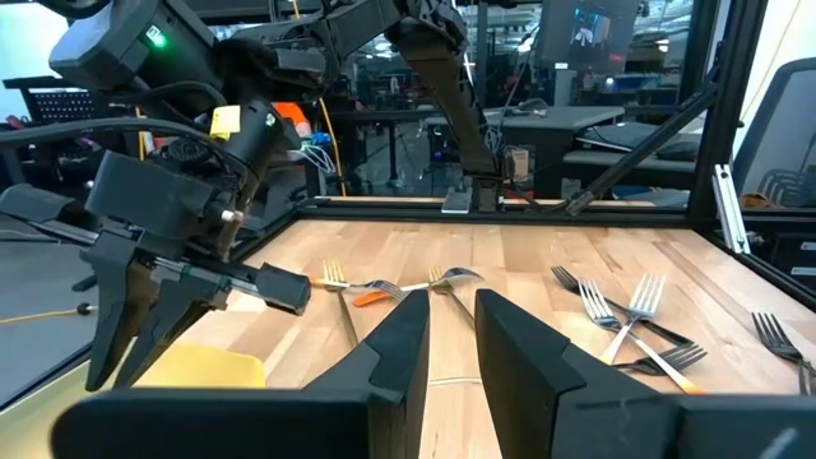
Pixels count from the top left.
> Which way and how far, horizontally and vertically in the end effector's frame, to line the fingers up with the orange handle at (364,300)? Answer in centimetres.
Left by 6.8 cm / down by 18.6 cm.
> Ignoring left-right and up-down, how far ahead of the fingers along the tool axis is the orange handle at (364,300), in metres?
0.337 m.
